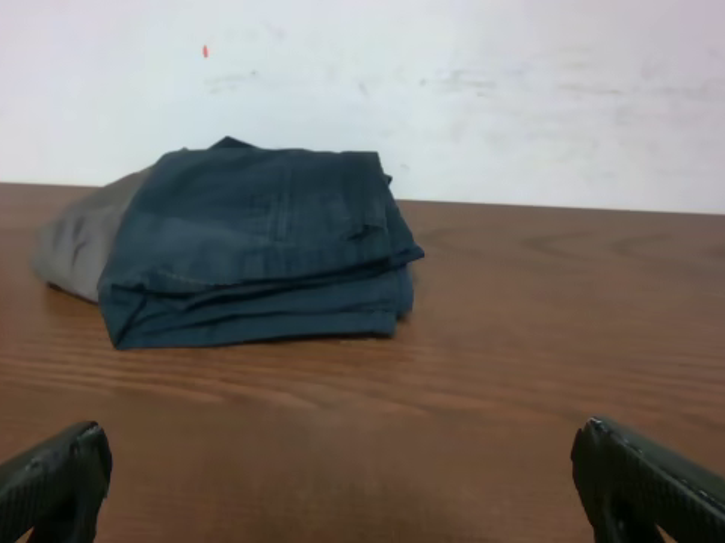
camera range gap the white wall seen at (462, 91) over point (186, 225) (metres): 0.13
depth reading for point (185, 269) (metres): 0.36
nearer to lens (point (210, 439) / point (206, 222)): point (210, 439)
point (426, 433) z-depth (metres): 0.31
